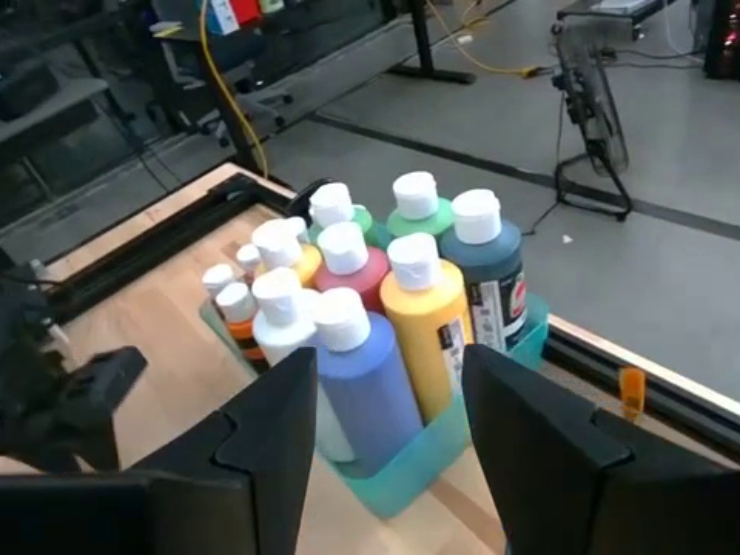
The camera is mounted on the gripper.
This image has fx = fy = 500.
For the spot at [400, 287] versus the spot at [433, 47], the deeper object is the spot at [433, 47].
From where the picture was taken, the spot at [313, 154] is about 2.79 meters away.
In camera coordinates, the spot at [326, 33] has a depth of 3.83 meters.
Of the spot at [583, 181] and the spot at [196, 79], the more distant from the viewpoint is the spot at [196, 79].
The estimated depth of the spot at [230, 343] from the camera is 0.44 meters.
